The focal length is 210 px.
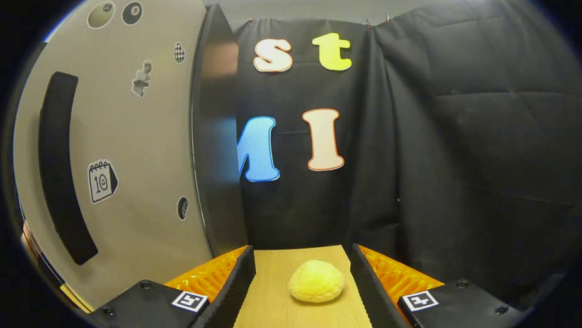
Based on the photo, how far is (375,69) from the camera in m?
0.83

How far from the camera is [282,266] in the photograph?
26.45 inches

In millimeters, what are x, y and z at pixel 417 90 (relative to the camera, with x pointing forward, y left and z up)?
(695, -539, 364)

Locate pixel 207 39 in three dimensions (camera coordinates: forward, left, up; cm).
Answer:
(32.9, 18.4, 30.2)

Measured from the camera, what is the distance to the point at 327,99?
0.85m

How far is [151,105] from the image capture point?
21.5 cm

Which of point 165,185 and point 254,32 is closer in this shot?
point 165,185

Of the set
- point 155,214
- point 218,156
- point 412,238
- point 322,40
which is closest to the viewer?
point 155,214

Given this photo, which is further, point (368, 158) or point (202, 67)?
point (368, 158)

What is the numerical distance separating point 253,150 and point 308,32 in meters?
0.76

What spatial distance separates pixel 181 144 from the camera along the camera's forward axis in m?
0.30

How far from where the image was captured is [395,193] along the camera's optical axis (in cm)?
79.7

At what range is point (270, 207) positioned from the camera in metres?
0.84

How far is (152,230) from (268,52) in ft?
3.08

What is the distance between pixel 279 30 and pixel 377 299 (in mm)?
1161

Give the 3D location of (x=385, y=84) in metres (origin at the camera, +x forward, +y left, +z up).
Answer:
(0.814, -0.440, 0.432)

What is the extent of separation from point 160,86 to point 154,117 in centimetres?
5.6

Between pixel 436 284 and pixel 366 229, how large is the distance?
2.903 feet

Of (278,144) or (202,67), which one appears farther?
(278,144)

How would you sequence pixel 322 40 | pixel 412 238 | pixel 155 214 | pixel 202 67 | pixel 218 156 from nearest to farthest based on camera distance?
pixel 155 214
pixel 202 67
pixel 218 156
pixel 412 238
pixel 322 40

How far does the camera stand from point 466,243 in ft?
1.66

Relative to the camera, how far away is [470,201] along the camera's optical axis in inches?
20.58

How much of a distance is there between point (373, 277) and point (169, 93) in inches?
13.83
